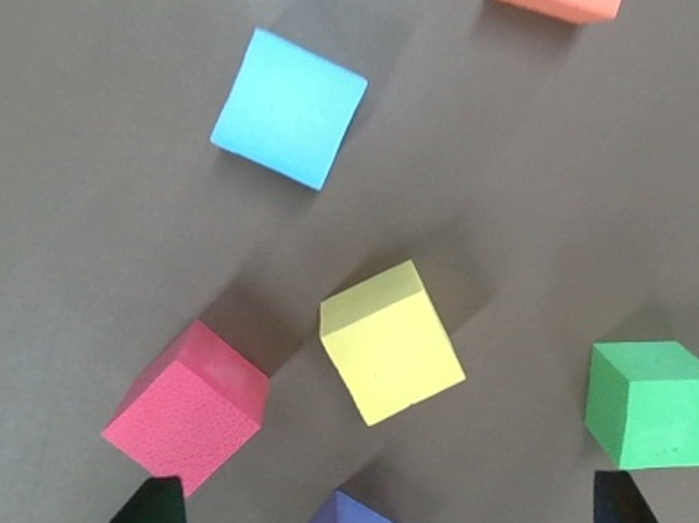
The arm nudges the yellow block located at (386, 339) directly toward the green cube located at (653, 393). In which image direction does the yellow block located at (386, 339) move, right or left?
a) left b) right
b
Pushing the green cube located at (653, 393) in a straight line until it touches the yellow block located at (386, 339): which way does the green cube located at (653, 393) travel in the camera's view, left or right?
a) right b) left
b
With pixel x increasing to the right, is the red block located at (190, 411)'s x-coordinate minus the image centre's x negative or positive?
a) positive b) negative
b
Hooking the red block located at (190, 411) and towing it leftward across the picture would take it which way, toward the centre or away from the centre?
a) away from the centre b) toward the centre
a
